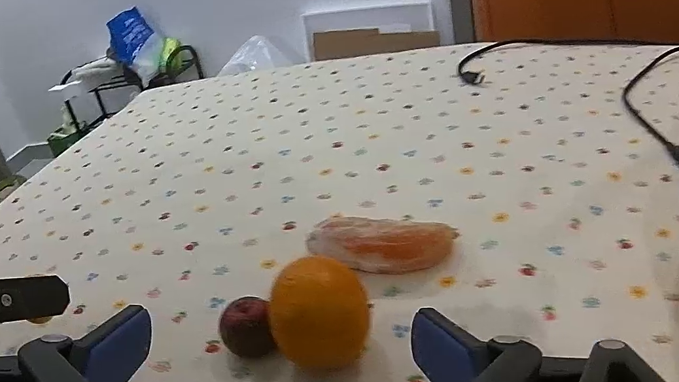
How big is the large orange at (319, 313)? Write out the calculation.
Real span ≈ 4.2 cm
Opposite edges: (319, 256), (319, 369)
Apparent span = 369 - 256 = 113 px
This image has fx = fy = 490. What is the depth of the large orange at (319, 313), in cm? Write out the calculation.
Depth = focal length * real span / apparent span = 490 * 4.2 / 113 = 18.2 cm
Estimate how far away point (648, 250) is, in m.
0.185
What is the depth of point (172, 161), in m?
0.389
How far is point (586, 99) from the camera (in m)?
0.316
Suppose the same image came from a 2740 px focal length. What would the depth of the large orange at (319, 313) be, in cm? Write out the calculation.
Depth = focal length * real span / apparent span = 2740 * 4.2 / 113 = 101.8 cm
